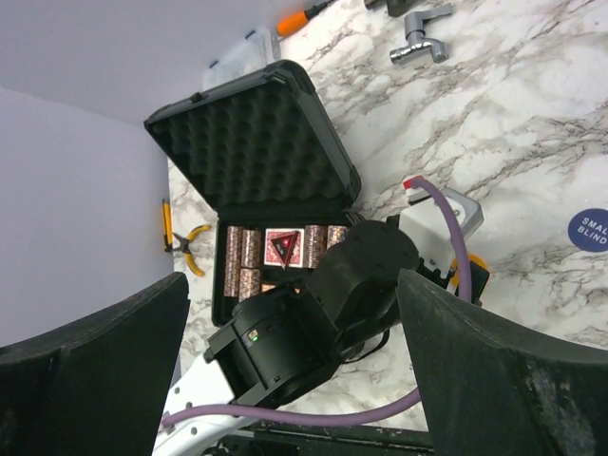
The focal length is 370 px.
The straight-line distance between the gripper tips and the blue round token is 40.3 cm.
